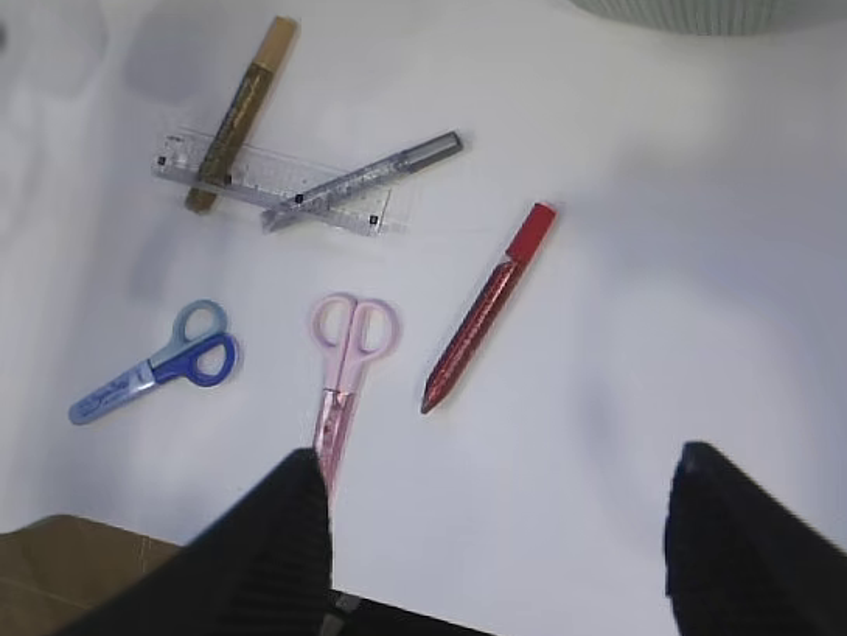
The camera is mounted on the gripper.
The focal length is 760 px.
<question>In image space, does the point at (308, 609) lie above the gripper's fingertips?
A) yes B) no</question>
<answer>B</answer>
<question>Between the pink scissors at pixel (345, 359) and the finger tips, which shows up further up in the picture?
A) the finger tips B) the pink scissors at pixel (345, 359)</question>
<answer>B</answer>
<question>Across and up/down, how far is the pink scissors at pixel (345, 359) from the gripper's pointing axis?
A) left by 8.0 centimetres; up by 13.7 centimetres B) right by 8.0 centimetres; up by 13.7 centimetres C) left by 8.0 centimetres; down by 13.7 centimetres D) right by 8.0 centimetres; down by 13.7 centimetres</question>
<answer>C</answer>
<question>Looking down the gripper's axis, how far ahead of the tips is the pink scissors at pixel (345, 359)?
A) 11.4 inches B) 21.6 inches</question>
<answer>A</answer>
